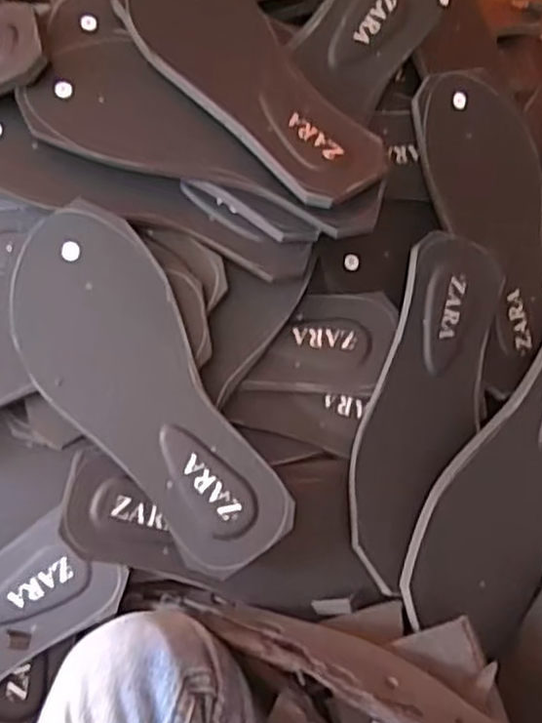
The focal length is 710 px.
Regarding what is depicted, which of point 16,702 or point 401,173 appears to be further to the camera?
point 401,173

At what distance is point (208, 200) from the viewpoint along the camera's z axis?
0.489 meters

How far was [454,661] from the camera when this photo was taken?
44.3 centimetres

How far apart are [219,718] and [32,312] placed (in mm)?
268

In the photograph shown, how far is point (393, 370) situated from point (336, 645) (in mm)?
183

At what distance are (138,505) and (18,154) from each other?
25.1 cm

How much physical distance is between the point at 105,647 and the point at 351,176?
0.328 metres

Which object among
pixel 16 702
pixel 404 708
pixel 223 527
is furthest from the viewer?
pixel 16 702

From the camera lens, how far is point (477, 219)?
21.28 inches

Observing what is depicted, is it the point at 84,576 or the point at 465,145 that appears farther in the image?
the point at 465,145

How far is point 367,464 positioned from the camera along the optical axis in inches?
19.00

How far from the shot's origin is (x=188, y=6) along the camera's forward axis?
0.513 m

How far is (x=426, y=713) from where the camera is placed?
406mm

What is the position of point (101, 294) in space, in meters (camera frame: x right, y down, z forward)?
(-0.108, -0.043, 0.456)

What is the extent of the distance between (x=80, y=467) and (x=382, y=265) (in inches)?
10.48

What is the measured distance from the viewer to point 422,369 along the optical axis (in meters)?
0.504

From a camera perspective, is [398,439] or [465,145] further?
[465,145]

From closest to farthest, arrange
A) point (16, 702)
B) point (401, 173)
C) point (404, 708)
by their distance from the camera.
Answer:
1. point (404, 708)
2. point (16, 702)
3. point (401, 173)

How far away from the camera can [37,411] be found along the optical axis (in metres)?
0.466

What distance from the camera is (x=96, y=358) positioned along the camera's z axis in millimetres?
458

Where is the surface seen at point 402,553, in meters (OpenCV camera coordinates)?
(0.088, 0.129, 0.483)

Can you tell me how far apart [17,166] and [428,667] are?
42.2 centimetres

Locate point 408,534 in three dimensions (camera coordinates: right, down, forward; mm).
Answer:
(94, 117, 485)
